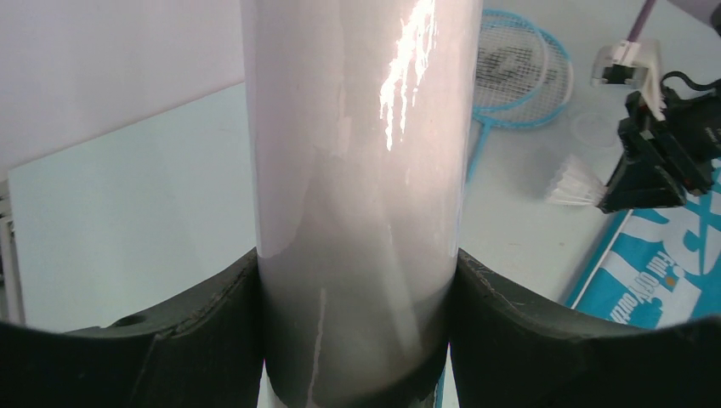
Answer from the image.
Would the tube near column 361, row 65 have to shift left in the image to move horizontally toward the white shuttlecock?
No.

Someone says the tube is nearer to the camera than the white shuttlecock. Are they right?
Yes.

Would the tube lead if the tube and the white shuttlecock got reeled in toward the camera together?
Yes.

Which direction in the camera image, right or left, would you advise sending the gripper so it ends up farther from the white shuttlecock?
Left.

